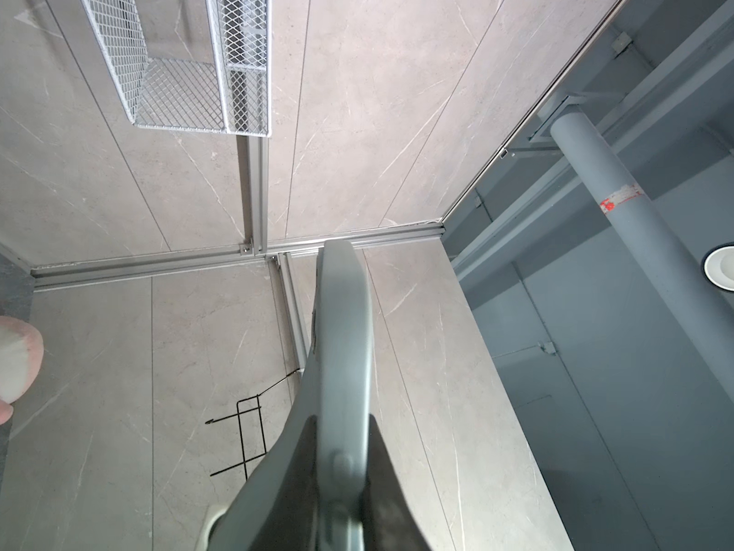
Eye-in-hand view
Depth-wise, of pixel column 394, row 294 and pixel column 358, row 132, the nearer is pixel column 358, row 132.
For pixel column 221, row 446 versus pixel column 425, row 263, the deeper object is pixel column 425, row 263.
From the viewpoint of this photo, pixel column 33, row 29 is 26.9 centimetres away.
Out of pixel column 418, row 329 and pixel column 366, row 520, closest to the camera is pixel column 366, row 520.
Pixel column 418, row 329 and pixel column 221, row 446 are 48.4 centimetres apart.
